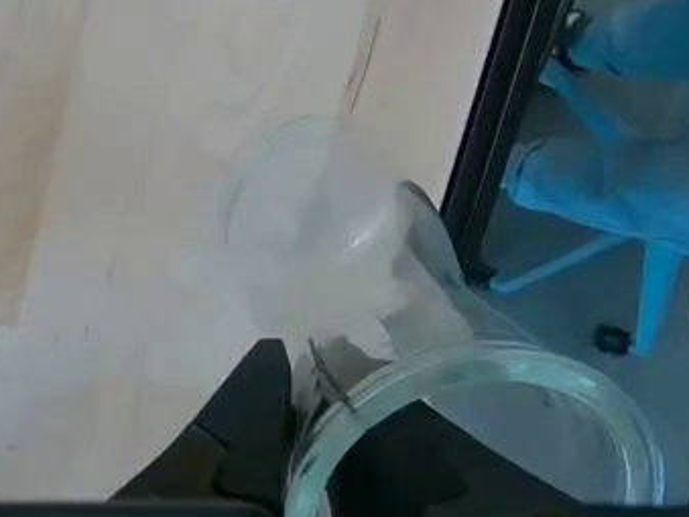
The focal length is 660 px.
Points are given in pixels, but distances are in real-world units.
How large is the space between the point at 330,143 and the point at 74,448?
0.452 feet

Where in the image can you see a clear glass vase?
(348,263)

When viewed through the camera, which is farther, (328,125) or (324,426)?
(328,125)

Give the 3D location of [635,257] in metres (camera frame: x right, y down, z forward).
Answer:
(0.565, -0.002, 1.388)

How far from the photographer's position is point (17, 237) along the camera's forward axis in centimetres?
19.3

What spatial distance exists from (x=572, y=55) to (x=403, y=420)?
1210mm

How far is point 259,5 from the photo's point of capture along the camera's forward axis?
0.210 meters

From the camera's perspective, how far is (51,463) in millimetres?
213

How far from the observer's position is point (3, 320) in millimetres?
197

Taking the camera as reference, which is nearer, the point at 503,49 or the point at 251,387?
the point at 251,387

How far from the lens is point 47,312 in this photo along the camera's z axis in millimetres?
202

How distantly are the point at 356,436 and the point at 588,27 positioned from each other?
46.52 inches

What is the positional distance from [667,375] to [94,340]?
1530 millimetres

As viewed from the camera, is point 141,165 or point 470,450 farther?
point 141,165

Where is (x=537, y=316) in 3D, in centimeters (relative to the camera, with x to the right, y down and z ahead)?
(36.6, 11.2, 133.6)

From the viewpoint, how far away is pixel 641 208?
856mm

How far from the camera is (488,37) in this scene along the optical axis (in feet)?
0.818

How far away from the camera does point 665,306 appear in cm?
141.8
